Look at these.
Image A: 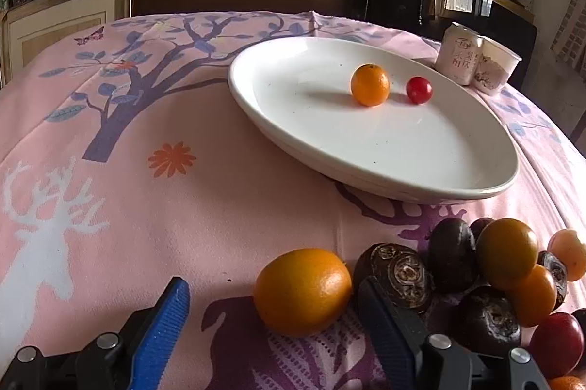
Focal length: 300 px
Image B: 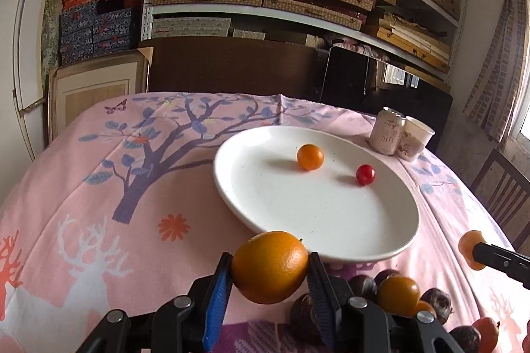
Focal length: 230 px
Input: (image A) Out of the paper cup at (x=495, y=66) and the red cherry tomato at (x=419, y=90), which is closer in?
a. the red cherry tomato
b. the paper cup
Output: a
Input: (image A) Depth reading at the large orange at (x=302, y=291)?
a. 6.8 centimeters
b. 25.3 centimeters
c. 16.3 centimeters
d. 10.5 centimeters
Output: d
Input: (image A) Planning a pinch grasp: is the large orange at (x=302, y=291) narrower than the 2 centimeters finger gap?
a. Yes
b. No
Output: b
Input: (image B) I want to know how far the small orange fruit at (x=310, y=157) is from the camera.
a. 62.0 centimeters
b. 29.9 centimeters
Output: b
